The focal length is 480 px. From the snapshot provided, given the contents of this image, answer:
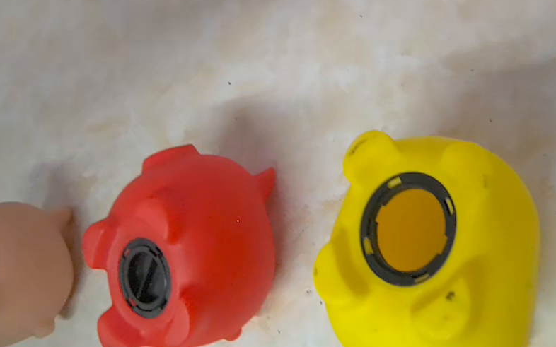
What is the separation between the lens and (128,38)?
0.522 metres

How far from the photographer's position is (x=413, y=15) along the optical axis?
0.315 m

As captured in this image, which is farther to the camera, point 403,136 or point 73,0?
point 73,0

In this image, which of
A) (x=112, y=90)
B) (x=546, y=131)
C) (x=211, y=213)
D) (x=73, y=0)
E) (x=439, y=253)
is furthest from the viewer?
(x=73, y=0)

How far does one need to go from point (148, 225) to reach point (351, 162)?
0.134 metres

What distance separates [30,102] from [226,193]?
0.421m

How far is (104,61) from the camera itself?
0.543m

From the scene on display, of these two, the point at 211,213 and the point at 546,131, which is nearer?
the point at 546,131

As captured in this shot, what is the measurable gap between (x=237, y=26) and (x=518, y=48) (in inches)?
9.67

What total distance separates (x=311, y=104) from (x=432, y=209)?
0.570 ft

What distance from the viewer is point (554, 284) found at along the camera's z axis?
0.247m

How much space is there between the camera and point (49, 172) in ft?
1.890

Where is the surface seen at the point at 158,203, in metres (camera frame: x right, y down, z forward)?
(-0.064, 0.013, 0.287)

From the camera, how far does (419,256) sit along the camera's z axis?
0.209 m

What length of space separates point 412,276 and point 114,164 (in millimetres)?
374

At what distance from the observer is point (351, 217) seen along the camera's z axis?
8.99 inches

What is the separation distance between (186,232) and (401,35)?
0.185 meters

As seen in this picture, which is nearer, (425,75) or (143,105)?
(425,75)

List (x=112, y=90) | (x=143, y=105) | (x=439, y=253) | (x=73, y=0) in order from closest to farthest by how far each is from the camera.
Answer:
(x=439, y=253), (x=143, y=105), (x=112, y=90), (x=73, y=0)

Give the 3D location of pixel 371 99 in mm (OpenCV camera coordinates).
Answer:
(68, -50, 329)

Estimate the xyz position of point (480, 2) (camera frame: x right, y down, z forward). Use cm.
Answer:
(13.3, -10.5, 28.5)

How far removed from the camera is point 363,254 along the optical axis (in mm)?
220

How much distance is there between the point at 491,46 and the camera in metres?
0.278
